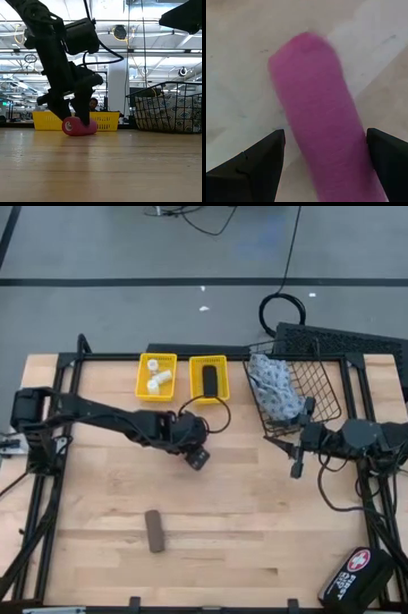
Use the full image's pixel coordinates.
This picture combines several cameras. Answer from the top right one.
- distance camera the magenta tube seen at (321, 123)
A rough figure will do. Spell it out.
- Eleven centimetres.
